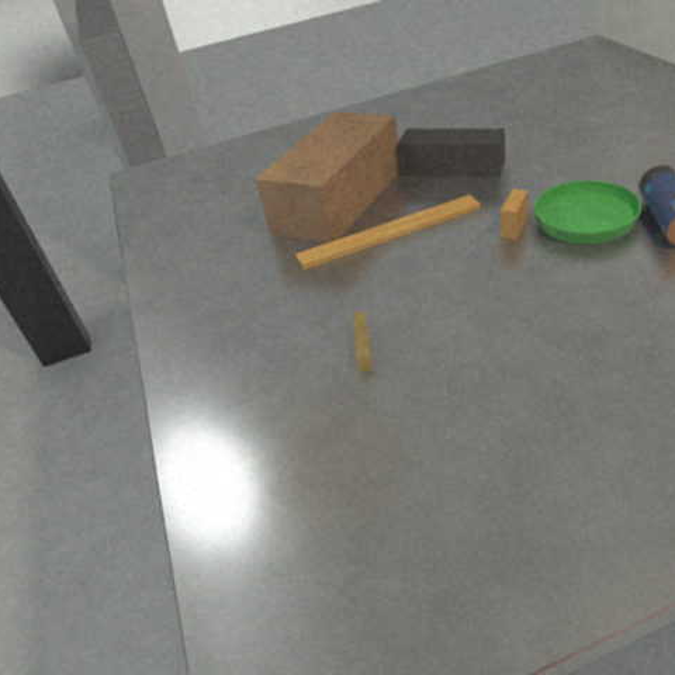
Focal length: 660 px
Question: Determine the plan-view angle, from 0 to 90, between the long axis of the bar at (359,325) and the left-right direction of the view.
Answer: about 88 degrees

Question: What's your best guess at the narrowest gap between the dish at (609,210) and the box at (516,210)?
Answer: about 0.010 m

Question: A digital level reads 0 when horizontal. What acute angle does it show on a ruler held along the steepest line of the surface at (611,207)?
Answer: about 0 degrees

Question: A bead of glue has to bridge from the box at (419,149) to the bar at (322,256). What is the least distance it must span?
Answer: about 0.073 m

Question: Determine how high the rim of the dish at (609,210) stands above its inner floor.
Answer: about 0.017 m

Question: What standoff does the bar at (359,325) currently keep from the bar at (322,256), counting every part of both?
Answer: about 0.156 m

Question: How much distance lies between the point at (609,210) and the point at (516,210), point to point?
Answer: about 0.145 m

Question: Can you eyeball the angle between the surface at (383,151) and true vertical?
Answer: about 0 degrees

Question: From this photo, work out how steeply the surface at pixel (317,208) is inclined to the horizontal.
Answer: about 90 degrees

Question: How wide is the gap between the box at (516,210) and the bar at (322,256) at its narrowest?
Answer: about 0.055 m

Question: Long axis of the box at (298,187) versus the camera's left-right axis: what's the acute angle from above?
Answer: about 60 degrees

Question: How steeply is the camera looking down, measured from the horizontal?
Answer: about 39 degrees

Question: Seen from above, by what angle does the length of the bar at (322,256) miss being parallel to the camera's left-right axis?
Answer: about 20 degrees

